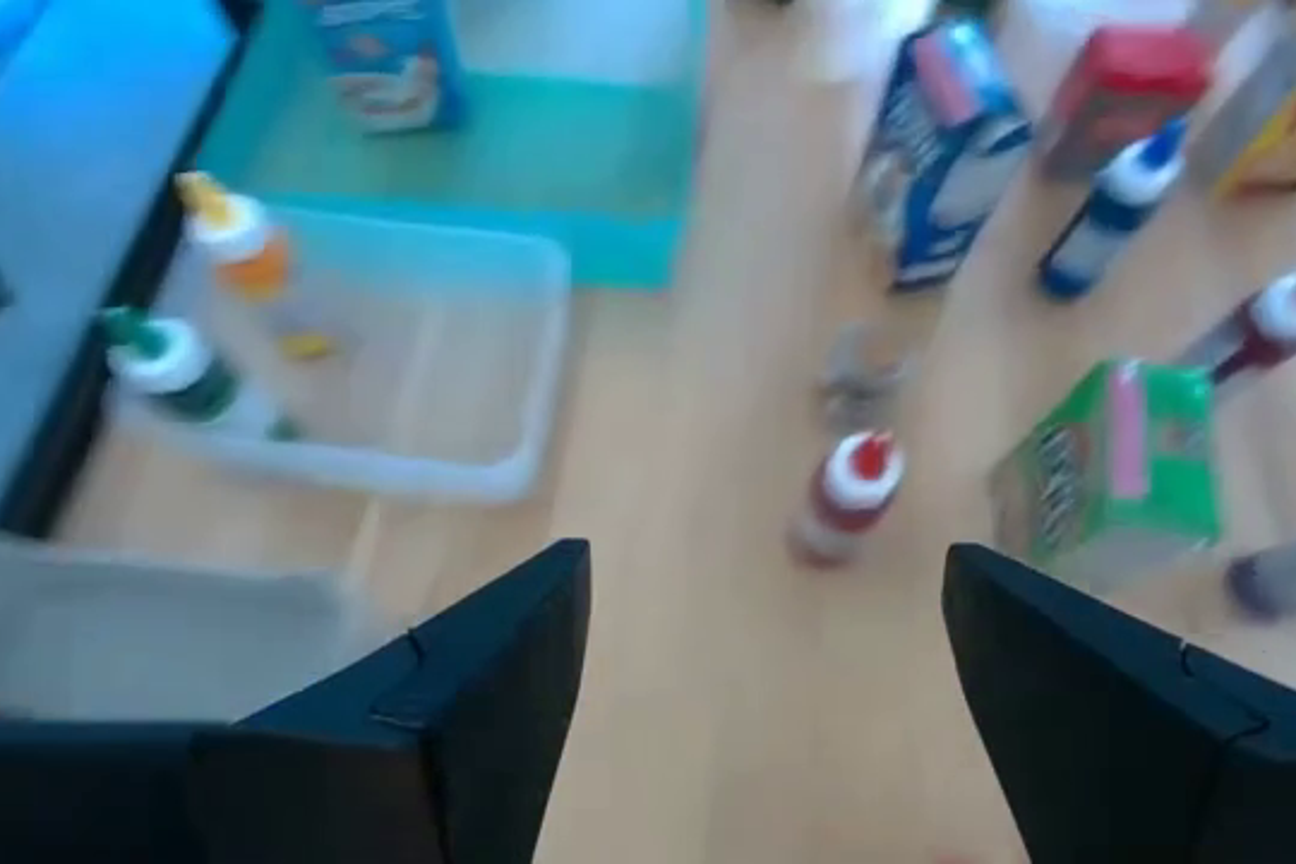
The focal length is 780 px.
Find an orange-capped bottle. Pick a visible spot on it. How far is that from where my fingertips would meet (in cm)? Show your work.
Where the fingertips would meet: at (765, 575), depth ≈ 11.0 cm
Orange-capped bottle: at (231, 226), depth ≈ 34.1 cm
Forward = object depth - fingertip depth = 34.1 - 11.0 = 23.1 cm
Right of the fingertips ≈ -21.4 cm
Down from the fingertips ≈ -11.3 cm
Straight-line distance = √(forward² + right² + down²) = √(23.1² + (-21.4)² + (-11.3)²) = 33.5 cm
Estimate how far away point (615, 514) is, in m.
0.397
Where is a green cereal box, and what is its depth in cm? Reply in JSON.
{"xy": [1105, 502], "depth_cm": 28.5}
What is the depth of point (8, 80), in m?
1.592
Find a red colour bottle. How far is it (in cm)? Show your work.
Location: (855, 483)
Edge pixels: (811, 479), (882, 515)
Size in pixels = √((882 - 811)² + (515 - 479)²) = 80 px
True size ≈ 3.2 cm
Depth = focal length · true size / size in pixels = 780 · 3.2 / 80 = 31.2 cm
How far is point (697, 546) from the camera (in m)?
0.392
